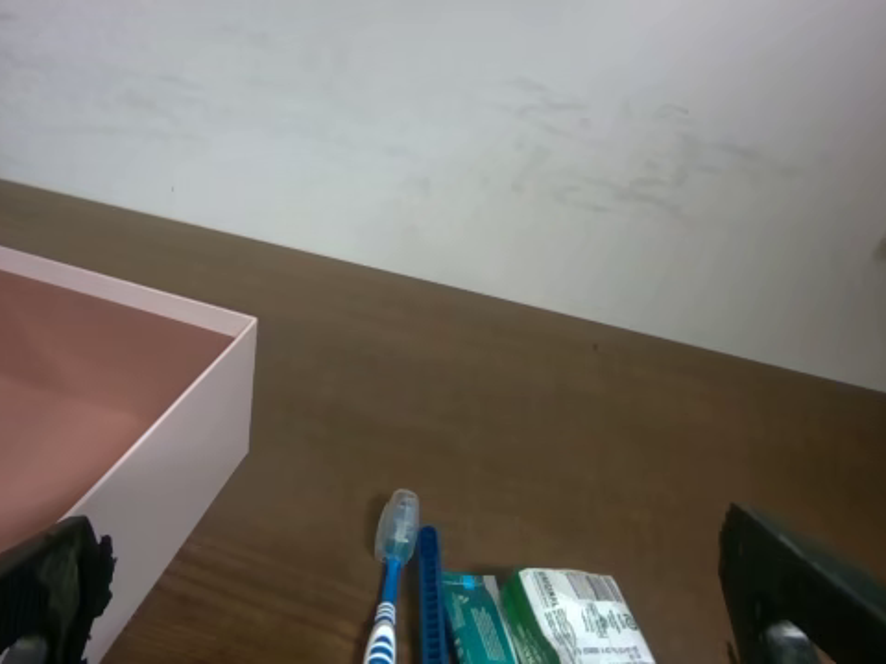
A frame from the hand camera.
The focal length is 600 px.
[request] For the hand to aim right at the green packet near (477, 629), up or down according to its camera?
[reply] down
[request] Give me the fingertip distance to the blue toothbrush near (399, 515). Give it in centimeters. Leave out the unit.
[reply] 22.6
[request] The green packet near (477, 629) sideways from the fingers: how far? Give it in centimeters. Leave out the unit. Use signs: + is right.
[reply] +4.0
[request] Please estimate how far the green packet near (477, 629) lies ahead of the gripper tips along its pointing axis. Give it in centimeters. Leave out the unit.
[reply] 11.7
